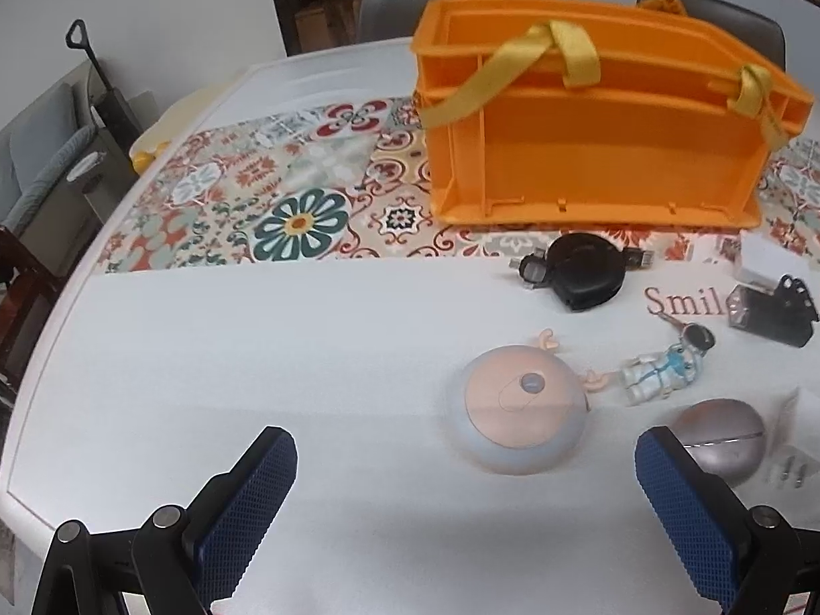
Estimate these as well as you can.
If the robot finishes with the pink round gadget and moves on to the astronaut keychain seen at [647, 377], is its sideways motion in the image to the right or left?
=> right
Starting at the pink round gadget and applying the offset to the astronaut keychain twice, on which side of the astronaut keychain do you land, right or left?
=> right
